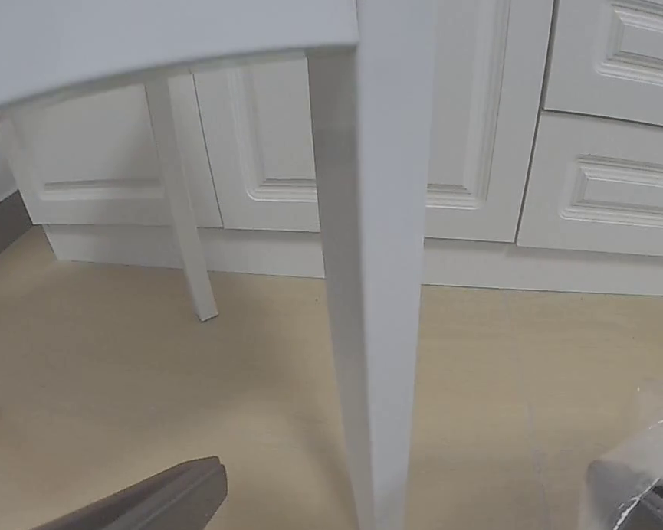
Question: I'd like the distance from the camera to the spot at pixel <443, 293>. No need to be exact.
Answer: Roughly 545 mm.

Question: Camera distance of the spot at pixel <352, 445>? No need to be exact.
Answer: Roughly 188 mm.

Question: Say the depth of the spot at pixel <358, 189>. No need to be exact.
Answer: Roughly 101 mm.

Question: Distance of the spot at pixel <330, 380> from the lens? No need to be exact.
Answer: Roughly 439 mm.

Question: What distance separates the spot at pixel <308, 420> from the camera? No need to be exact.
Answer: Roughly 397 mm.

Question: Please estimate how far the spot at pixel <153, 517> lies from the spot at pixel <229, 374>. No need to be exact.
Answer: Roughly 406 mm.

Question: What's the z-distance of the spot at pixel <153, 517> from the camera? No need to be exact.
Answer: Roughly 70 mm.

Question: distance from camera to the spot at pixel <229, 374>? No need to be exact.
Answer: Roughly 459 mm.

